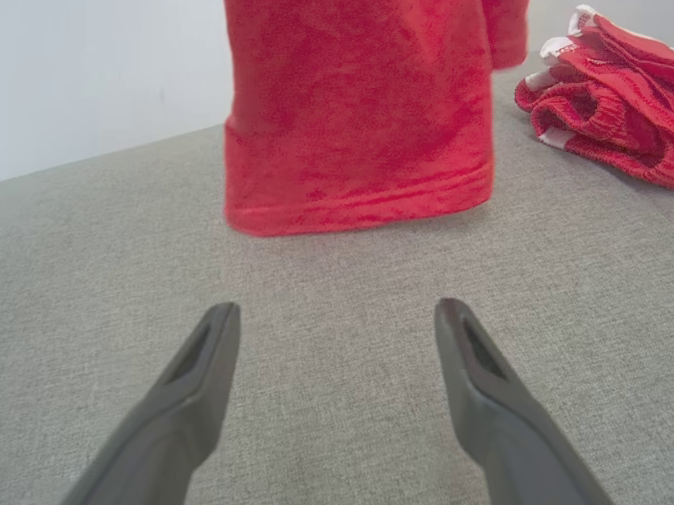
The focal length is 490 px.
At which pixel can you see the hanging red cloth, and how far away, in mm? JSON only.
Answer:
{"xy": [355, 75], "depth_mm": 216}

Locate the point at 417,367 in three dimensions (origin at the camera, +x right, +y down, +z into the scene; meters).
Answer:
(0.032, 0.045, 0.186)

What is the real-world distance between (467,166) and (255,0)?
115mm

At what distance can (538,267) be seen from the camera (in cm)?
21.4

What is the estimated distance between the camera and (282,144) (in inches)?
9.31

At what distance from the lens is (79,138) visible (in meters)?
0.618

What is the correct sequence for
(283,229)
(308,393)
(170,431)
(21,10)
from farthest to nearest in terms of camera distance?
(21,10)
(283,229)
(308,393)
(170,431)

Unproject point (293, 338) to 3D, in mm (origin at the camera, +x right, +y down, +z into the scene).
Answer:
(-18, 37, 206)

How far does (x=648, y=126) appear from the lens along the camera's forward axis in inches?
9.43

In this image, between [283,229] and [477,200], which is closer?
[477,200]

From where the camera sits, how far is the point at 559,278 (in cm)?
20.7

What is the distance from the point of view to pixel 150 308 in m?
0.234

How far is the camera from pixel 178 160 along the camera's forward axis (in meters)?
0.373

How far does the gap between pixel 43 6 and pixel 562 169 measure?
1.833ft

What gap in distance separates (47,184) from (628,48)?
40.5 centimetres

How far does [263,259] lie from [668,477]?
191 mm

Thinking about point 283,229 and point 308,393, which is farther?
point 283,229

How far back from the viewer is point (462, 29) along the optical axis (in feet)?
0.677
